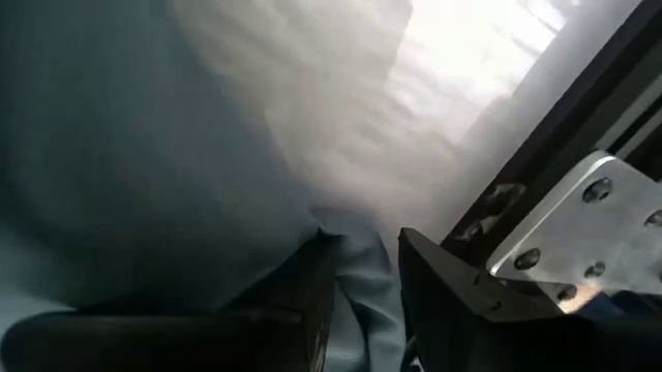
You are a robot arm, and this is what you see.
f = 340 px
<question>Given 11 cm, is point 25,154 nearer the camera than that? Write 1 for yes and 0 for no.</question>
<answer>1</answer>
<question>camera to point 204,177 distance pls</question>
<answer>8.6 cm.</answer>
<question>how far away is point 283,83 from the camera in this shot</question>
<answer>7.6 cm.</answer>
<question>For point 267,296 and point 77,247, which is farther from the camera?</question>
<answer>Point 77,247.</answer>
<question>From the camera, how far is point 613,127?</question>
<answer>10.0 cm.</answer>
